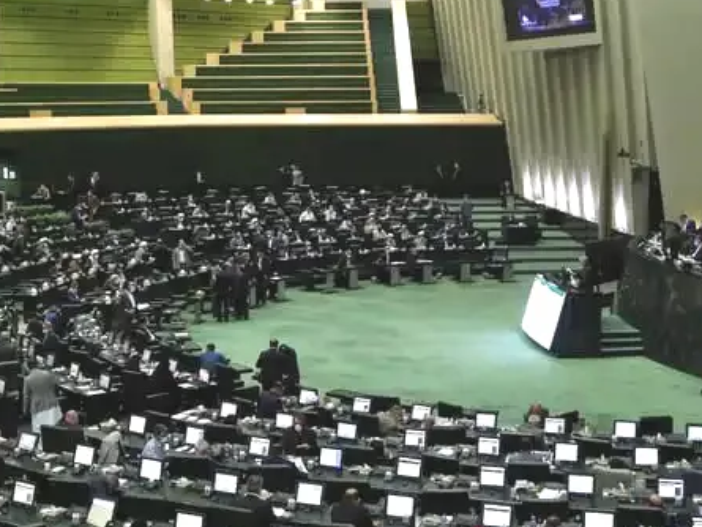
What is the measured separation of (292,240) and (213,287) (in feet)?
16.3

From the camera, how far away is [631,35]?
26431 millimetres

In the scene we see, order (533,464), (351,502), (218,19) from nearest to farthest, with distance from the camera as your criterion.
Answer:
(351,502) < (533,464) < (218,19)

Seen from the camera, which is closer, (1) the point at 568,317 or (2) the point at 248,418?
(2) the point at 248,418

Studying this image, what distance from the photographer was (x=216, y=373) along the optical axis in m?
17.4

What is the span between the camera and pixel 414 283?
29.1 m

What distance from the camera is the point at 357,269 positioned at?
94.9 ft

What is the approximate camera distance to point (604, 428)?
1600 cm

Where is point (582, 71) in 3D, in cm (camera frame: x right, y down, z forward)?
(528, -440, 3023)

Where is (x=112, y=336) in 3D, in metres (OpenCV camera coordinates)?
(-3.71, 1.14, 20.21)

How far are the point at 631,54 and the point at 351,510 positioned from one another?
60.1ft

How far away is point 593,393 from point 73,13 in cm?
2868

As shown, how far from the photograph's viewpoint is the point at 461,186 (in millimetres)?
39083

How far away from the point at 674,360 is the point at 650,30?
5.52 m

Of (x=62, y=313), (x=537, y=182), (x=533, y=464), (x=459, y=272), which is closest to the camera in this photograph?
(x=533, y=464)

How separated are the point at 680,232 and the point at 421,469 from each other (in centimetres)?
1108

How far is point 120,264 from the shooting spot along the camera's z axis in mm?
26049

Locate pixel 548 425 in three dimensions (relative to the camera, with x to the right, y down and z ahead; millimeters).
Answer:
(2187, 1798, 14948)

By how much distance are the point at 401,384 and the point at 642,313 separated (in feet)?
16.2

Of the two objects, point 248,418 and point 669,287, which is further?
point 669,287

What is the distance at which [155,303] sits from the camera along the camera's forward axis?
82.5 feet

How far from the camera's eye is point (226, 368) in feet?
57.6

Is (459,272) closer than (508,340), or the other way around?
(508,340)
